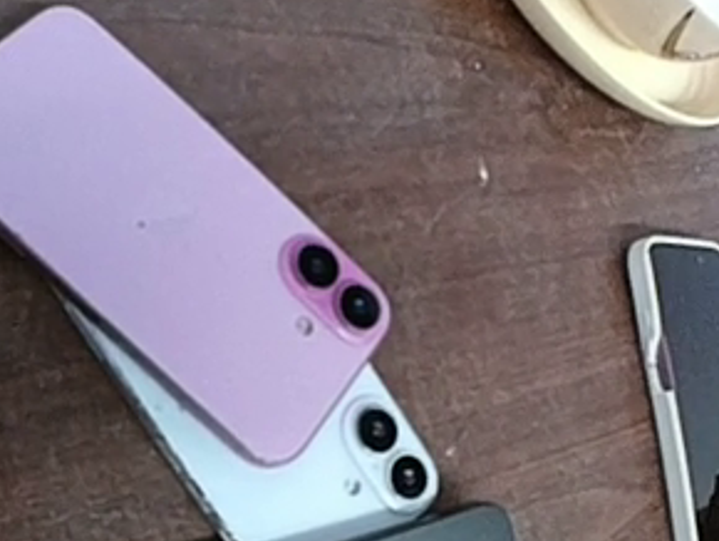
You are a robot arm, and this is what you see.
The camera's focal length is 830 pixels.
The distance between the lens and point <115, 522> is 21 cm.
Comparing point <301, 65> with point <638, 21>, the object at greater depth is point <638, 21>.
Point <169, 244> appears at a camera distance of 23 cm.
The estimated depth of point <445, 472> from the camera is 27 cm.
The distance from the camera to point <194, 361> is 22 cm.
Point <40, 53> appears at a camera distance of 23 cm.
